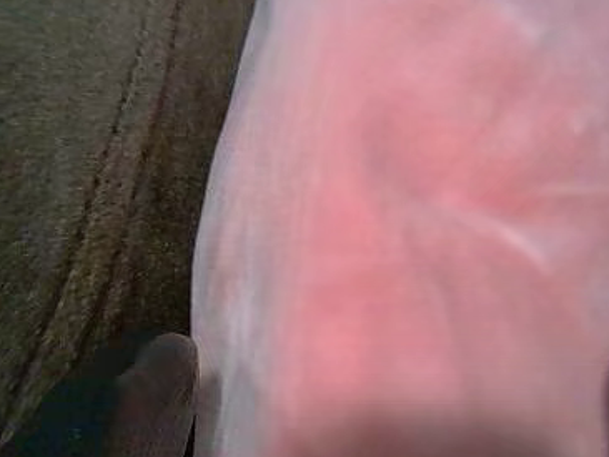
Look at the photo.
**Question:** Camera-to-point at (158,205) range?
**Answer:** It's about 0.140 m away.

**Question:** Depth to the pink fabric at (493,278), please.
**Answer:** It's about 0.113 m away.

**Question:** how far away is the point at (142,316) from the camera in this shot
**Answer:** It's about 0.135 m away.

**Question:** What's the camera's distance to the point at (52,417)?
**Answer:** Its depth is about 0.075 m.

